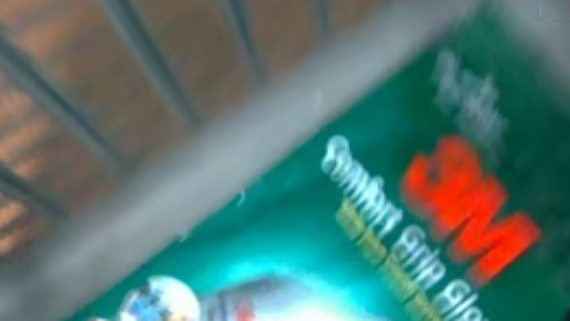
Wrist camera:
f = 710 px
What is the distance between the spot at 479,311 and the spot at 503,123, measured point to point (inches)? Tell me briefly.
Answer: From the spot at 479,311 to the spot at 503,123 it is 3.2in.
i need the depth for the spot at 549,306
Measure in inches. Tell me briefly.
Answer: Relative to the camera, the spot at 549,306 sits at a depth of 11.7in.
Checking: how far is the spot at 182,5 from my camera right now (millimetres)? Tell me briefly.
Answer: The spot at 182,5 is at a depth of 234mm.
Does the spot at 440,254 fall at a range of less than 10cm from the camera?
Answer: no
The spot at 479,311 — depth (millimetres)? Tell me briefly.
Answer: From the viewpoint of this photo, the spot at 479,311 is 297mm away.
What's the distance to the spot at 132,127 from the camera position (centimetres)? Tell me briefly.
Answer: Measured from the camera, the spot at 132,127 is 28.5cm away.
